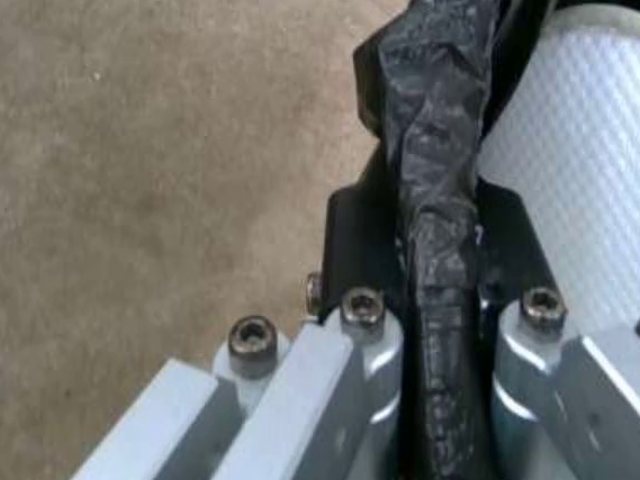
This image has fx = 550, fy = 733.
sensor-to-point 3,54 distance: 501 mm
point 145,132 depth estimate: 494 mm
depth reading for point 146,311: 457 mm
point 64,96 camera depth: 496 mm
depth reading for point 335,160: 503 mm
d(point 96,418, point 64,96): 213 mm
distance from camera to point 342,147: 507 mm
